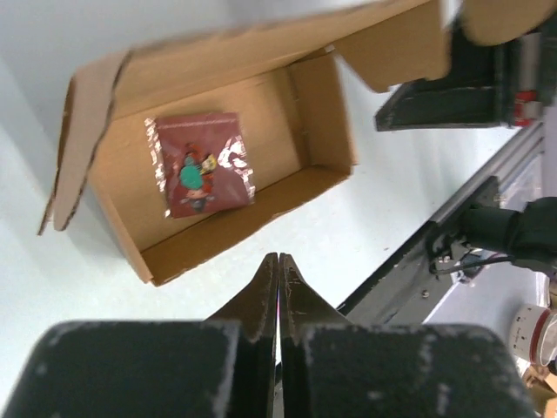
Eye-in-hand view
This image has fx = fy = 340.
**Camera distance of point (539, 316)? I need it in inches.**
26.0 in

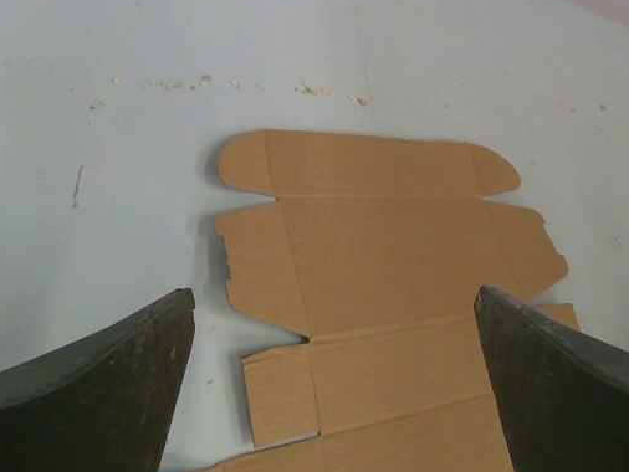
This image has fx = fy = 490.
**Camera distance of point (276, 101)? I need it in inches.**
13.3 in

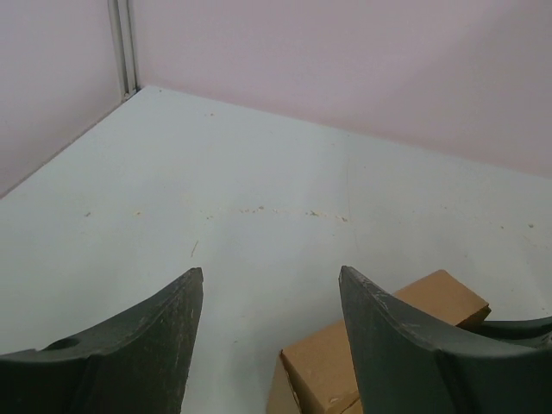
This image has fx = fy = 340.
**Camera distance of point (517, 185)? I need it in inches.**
24.0 in

